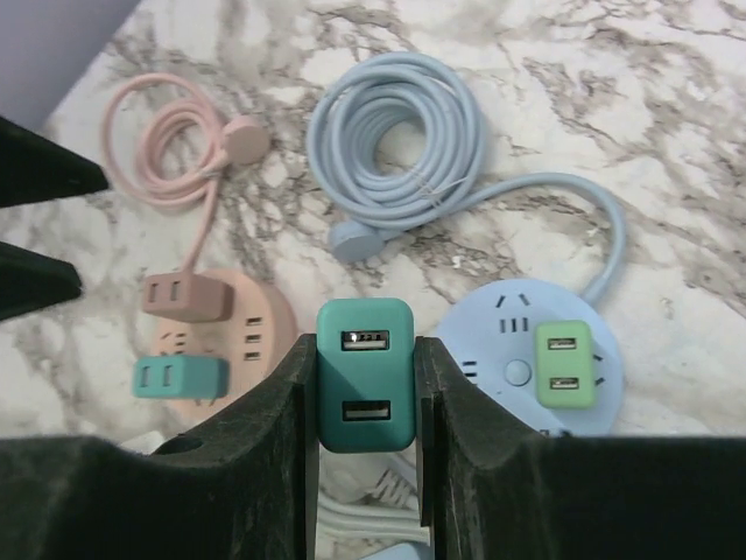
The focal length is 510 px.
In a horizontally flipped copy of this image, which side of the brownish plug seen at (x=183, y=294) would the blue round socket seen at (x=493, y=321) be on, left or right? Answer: left
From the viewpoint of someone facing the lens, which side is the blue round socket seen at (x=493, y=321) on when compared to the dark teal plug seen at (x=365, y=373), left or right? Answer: left
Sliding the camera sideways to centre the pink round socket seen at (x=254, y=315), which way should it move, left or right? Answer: left
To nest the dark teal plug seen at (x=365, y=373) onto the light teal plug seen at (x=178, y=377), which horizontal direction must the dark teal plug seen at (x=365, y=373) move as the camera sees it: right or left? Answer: left
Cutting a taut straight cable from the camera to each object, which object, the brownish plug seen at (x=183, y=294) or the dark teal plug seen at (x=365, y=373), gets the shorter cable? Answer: the dark teal plug
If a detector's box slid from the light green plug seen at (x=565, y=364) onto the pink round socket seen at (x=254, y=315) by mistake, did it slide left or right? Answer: left
